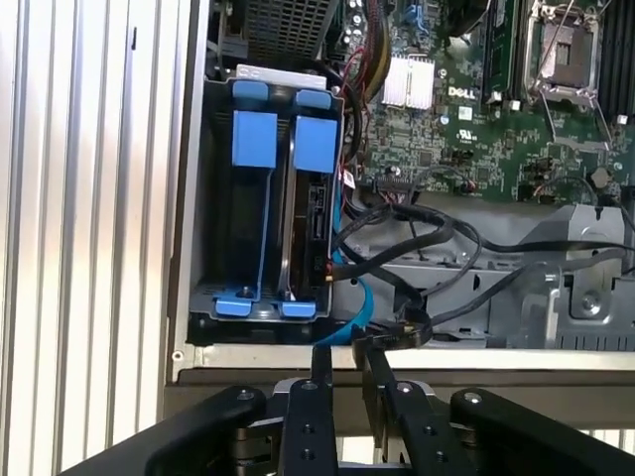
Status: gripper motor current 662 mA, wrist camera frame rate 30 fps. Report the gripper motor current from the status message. The gripper motor current is 662 mA.
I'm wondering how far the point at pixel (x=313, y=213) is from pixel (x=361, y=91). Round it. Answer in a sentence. Going straight from pixel (x=361, y=91) to the point at pixel (x=313, y=213) covers 12 cm.
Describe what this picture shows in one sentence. A black gripper reaches over the edge of an open computer case with a green circuit board, dark cables and a drive bay with blue plastic parts, next to a ridged metallic-looking surface.
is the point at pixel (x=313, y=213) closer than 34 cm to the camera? yes
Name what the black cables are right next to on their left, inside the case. The drive bay with blue parts
